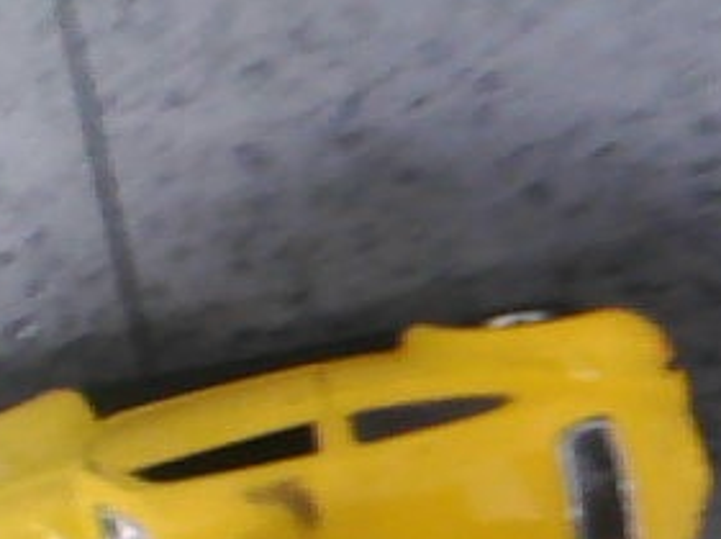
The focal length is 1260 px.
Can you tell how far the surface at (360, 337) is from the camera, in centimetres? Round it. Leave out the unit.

17

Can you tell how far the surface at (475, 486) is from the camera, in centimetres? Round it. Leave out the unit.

13

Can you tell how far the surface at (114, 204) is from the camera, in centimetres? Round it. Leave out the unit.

16

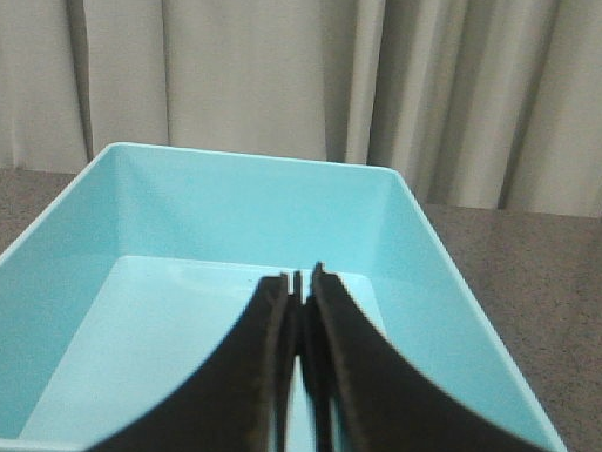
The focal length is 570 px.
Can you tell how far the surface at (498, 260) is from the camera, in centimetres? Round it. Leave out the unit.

59

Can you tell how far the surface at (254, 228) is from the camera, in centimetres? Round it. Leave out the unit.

50

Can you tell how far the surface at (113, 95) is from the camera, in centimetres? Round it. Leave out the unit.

63

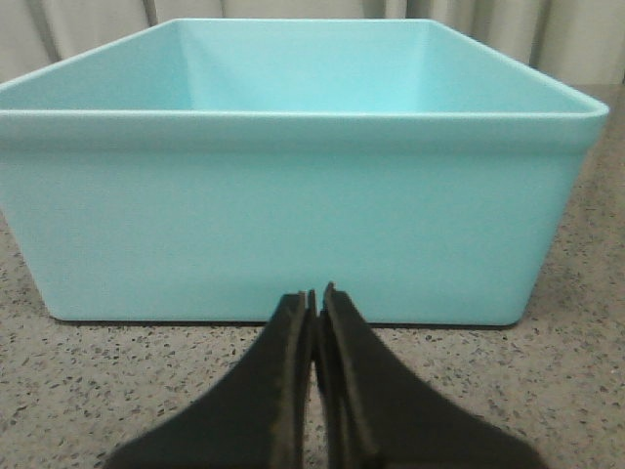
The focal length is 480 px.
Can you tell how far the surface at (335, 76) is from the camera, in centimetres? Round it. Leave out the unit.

47

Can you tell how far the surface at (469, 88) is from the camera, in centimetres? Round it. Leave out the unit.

32

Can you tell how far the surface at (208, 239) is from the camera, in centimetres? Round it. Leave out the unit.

19

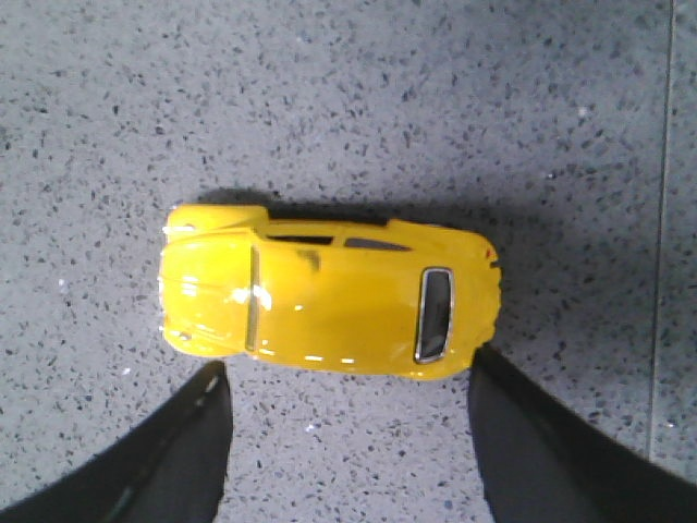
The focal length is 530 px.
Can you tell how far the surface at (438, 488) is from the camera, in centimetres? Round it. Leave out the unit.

18

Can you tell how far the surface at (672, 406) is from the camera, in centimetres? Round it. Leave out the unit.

17

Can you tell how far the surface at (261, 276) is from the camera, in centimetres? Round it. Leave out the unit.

15

